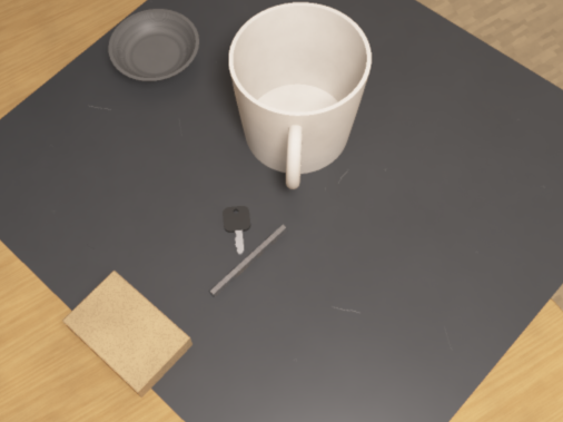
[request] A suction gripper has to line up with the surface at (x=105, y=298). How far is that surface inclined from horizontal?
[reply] Around 0 degrees.
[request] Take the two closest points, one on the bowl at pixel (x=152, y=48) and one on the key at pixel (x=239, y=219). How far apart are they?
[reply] Around 125 mm.
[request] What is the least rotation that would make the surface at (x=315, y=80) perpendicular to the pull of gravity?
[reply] Around 84 degrees.
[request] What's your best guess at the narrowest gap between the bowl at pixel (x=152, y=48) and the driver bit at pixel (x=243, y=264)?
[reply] Around 158 mm.
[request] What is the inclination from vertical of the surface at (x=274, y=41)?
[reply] Around 5 degrees.
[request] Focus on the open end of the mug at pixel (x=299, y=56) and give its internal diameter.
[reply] Around 93 mm.
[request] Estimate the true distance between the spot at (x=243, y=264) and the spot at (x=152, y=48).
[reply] Around 220 mm.
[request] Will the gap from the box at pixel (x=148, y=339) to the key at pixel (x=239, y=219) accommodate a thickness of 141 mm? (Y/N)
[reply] N.
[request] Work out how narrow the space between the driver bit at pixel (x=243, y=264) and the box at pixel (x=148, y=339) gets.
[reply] Around 36 mm.
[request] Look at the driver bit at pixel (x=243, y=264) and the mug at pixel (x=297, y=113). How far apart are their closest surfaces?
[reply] Around 28 mm.
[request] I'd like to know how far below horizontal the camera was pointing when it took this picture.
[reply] Around 62 degrees.
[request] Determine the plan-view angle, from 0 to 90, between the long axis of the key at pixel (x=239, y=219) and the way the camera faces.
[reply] Around 7 degrees.
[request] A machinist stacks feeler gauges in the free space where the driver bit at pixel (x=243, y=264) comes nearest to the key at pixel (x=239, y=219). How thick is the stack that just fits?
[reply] Around 5 mm.
